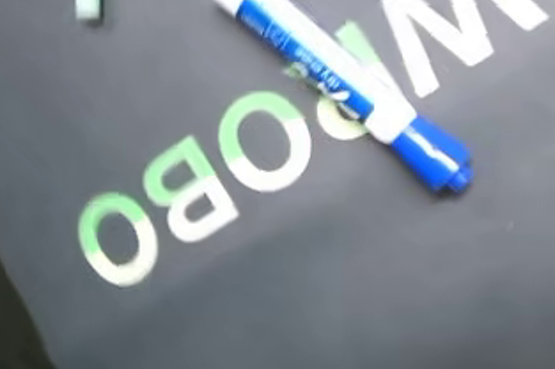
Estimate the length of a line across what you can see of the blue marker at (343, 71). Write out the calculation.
Actual size ~ 1.6 cm
Endpoints: (325, 93), (355, 58)
Size in pixels = sqrt((355 - 325)**2 + (93 - 58)**2) = 46 px
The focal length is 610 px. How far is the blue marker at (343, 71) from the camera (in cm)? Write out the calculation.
Distance from the camera = focal length * actual size / size in pixels = 610 * 1.6 / 46 = 21.2 cm
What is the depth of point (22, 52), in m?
0.280
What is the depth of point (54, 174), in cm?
28.1
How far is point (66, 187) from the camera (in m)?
0.280
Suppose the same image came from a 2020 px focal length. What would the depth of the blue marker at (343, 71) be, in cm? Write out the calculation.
Distance from the camera = focal length * actual size / size in pixels = 2020 * 1.6 / 46 = 70.3 cm
